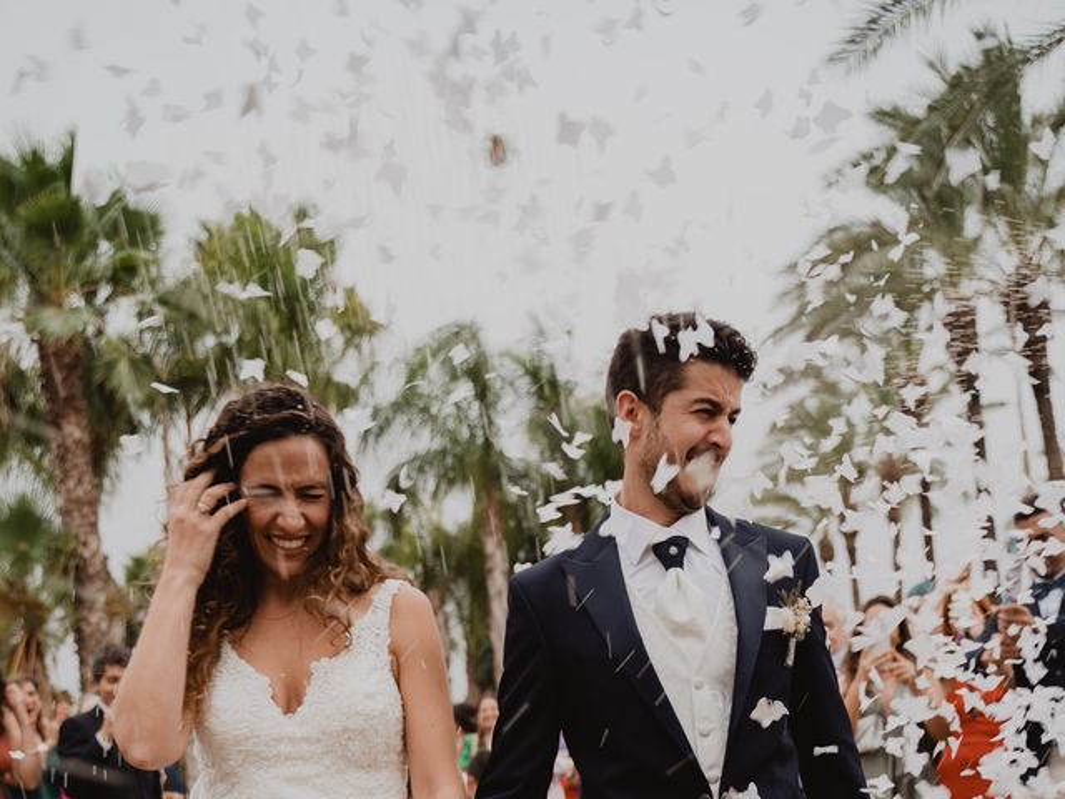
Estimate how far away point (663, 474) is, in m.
3.512
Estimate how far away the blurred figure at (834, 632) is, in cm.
721.5
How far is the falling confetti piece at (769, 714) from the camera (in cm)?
334.2
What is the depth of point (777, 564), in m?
3.521
